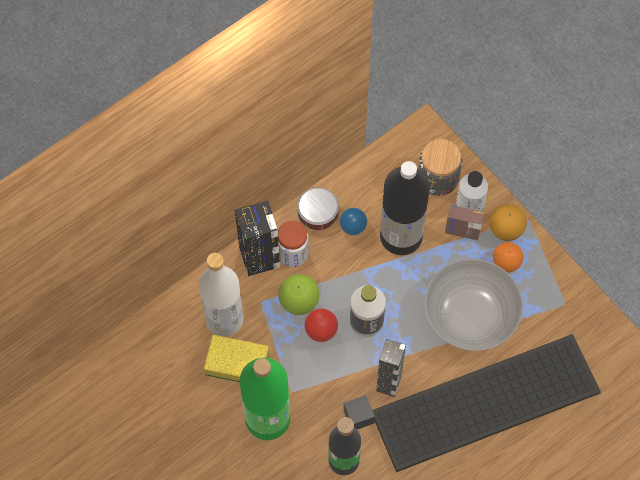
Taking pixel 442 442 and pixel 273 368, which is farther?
pixel 442 442

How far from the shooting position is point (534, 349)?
3087 millimetres

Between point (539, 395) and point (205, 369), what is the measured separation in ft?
2.148

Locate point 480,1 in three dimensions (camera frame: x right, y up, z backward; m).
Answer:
(0.437, 0.649, -4.242)

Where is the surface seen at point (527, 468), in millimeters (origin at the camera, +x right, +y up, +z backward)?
(400, -440, -3004)

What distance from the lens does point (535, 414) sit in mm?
3033

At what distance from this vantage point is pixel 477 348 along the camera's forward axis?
10.053 feet

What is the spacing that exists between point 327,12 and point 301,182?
69.5cm

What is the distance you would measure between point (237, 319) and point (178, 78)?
19.17 inches

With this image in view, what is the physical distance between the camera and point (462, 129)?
4.084m

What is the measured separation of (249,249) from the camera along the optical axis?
304.5 centimetres

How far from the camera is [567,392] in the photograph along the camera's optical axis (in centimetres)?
304.7

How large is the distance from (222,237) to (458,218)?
2.542ft

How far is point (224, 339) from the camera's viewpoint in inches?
120.90

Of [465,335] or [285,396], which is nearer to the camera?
[285,396]

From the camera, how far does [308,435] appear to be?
3031 millimetres

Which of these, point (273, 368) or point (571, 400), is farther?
point (571, 400)
